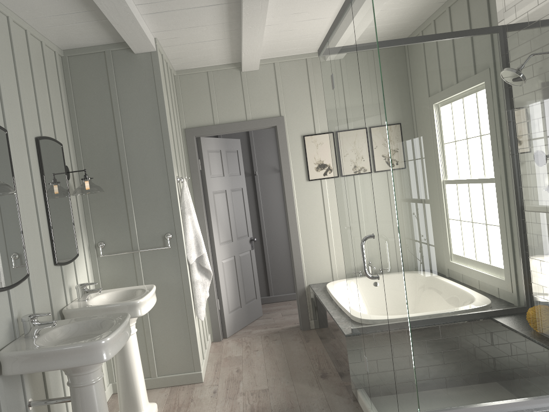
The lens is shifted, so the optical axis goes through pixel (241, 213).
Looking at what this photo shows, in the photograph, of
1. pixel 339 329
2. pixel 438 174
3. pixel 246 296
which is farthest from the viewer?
pixel 246 296

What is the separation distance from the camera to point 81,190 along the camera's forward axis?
135 inches

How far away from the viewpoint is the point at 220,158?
202 inches

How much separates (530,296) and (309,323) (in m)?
3.05

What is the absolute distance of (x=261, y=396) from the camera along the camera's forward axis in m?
3.47

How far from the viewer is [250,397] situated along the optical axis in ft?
11.4

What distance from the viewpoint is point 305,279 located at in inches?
191

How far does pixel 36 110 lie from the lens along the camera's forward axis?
3.12 m

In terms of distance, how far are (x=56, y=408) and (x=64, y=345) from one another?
853 millimetres

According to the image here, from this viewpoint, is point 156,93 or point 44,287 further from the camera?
point 156,93

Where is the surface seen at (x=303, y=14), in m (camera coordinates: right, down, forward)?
(0.48, -1.52, 3.63)

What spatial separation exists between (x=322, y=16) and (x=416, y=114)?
7.00ft

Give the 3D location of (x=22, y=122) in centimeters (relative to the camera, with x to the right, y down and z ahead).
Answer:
(-133, -55, 289)

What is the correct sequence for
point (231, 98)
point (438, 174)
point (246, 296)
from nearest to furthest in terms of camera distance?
point (438, 174)
point (231, 98)
point (246, 296)

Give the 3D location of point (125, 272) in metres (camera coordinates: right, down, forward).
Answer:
(-0.93, 0.48, 3.83)

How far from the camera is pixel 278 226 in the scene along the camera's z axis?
6.15 metres

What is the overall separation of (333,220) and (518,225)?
114 inches

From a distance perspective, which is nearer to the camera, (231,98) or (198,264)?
(198,264)

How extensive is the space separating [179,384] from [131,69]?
101 inches

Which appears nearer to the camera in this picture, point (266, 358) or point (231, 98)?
point (266, 358)

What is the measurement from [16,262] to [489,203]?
2.34m

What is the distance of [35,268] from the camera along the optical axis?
2804mm

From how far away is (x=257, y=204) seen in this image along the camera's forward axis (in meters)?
6.14
